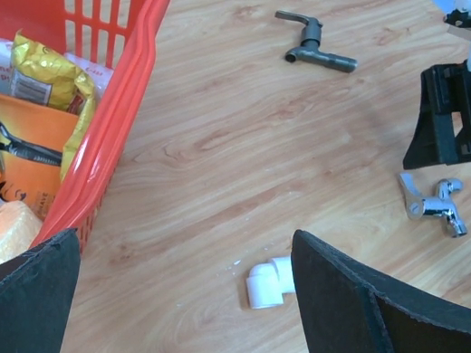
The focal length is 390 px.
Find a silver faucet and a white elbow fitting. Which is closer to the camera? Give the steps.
Silver faucet: at (436, 206), depth: about 47.8 cm
White elbow fitting: at (270, 278), depth: about 39.9 cm
Comparison: 39.9 < 47.8
Closer to the camera: white elbow fitting
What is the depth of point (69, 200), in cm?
18.3
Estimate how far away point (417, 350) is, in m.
0.069
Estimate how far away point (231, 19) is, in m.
0.603
